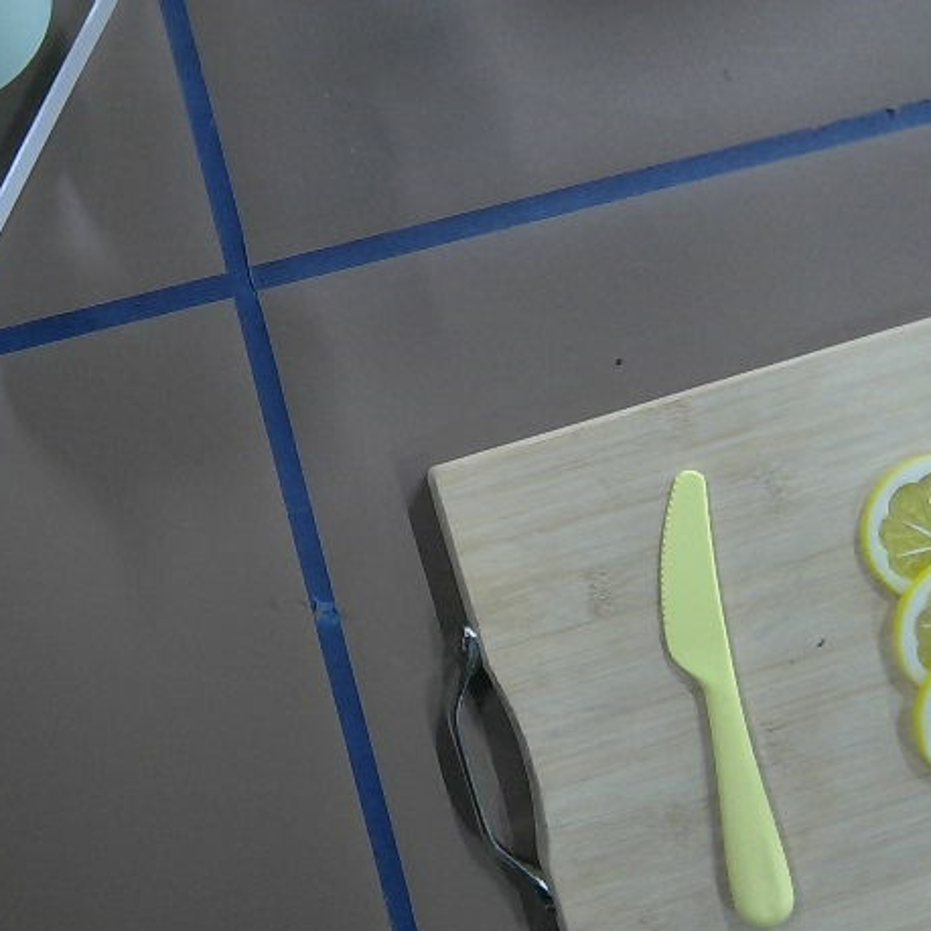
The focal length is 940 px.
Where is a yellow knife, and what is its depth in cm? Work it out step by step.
Location: (761, 883)
Edge pixels: (670, 493), (764, 925)
Size in the image = √((764 − 670)² + (925 − 493)²) = 442 px
True size ≈ 16.9 cm
Distance from the camera = focal length × true size / size in the image = 940 × 16.9 / 442 = 35.9 cm
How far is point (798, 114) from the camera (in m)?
0.373
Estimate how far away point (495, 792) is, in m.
0.373
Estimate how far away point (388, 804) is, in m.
0.372
